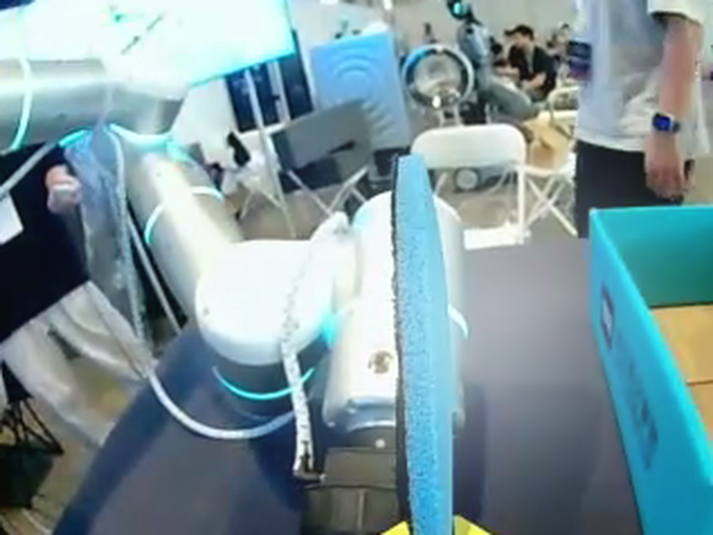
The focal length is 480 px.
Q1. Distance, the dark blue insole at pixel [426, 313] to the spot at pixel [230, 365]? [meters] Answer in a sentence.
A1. The straight-line distance between the dark blue insole at pixel [426, 313] and the spot at pixel [230, 365] is 0.300 metres.

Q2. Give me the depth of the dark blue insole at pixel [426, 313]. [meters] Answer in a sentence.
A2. In camera coordinates, the dark blue insole at pixel [426, 313] has a depth of 0.089 metres.

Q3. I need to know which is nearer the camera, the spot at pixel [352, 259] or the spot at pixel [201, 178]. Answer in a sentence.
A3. Between the spot at pixel [352, 259] and the spot at pixel [201, 178], the one that comes first in depth is the spot at pixel [352, 259].

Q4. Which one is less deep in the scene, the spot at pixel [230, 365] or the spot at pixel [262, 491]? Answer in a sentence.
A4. Between the spot at pixel [230, 365] and the spot at pixel [262, 491], the one that comes first in depth is the spot at pixel [230, 365].

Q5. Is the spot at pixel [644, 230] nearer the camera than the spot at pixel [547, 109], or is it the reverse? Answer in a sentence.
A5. Looking at the spot at pixel [644, 230] and the spot at pixel [547, 109], the camera sits closer to the spot at pixel [644, 230].

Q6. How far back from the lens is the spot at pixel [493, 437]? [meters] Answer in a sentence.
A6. The estimated depth of the spot at pixel [493, 437] from the camera is 0.411 metres.

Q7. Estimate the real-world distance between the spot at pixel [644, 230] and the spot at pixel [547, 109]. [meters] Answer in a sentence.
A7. The distance of the spot at pixel [644, 230] from the spot at pixel [547, 109] is about 2.287 metres.

